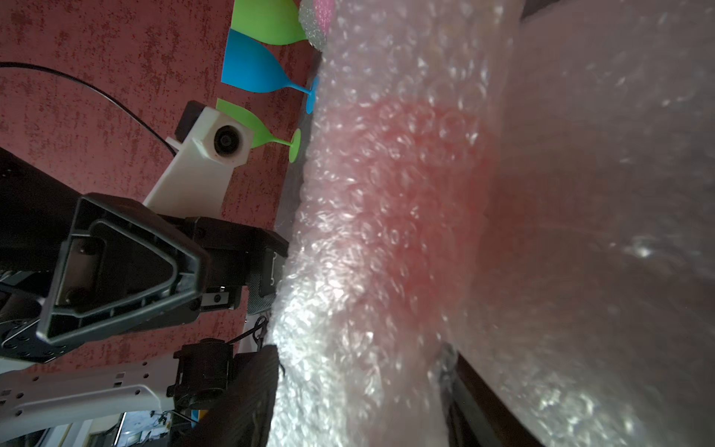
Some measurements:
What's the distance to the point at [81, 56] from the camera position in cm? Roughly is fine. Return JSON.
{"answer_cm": 47}

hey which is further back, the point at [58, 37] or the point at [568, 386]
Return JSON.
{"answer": "point at [58, 37]"}

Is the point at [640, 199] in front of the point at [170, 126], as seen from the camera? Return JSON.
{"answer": true}

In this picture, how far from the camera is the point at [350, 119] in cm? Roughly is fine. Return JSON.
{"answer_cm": 9}

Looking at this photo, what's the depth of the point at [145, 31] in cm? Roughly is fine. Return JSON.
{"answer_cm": 50}

